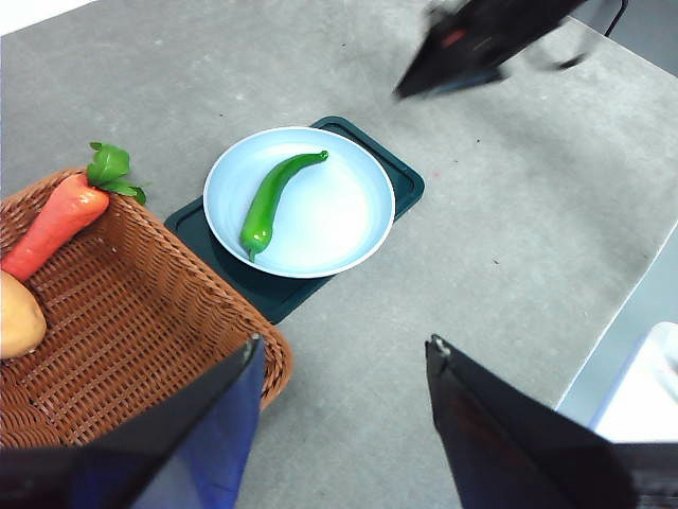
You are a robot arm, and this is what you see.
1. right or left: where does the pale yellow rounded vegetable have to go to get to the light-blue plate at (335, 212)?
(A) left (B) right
(B)
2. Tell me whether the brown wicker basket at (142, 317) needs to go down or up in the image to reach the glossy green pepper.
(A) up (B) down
(A)
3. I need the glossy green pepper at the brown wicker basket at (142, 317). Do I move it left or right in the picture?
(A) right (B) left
(B)
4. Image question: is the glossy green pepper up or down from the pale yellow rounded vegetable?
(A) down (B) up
(B)
